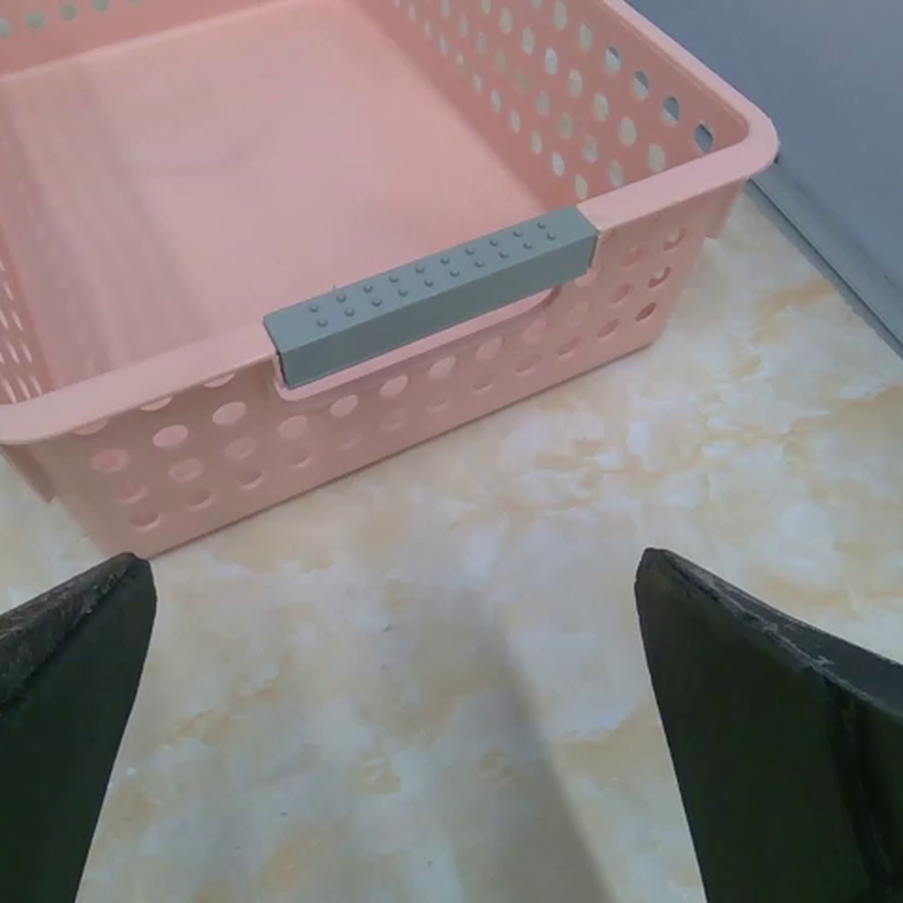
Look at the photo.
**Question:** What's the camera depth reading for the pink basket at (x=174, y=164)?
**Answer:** About 338 mm from the camera.

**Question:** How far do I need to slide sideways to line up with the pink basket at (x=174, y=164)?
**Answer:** 96 mm to the left, more or less.

